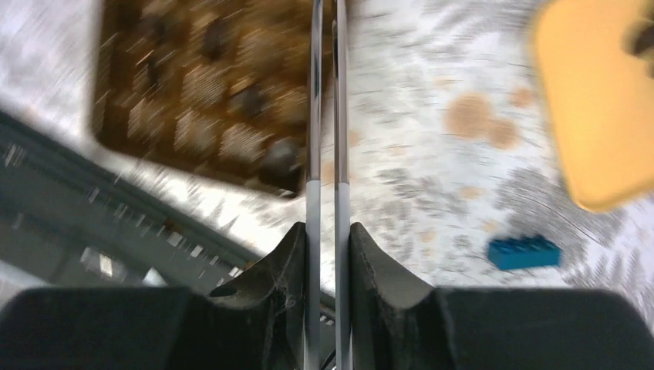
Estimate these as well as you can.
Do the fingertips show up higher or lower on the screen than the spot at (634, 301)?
Higher
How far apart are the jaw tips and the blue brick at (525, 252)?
Approximately 11 in
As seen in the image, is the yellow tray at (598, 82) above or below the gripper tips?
Above
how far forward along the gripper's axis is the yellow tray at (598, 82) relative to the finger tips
Approximately 8 in
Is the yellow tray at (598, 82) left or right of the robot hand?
Right
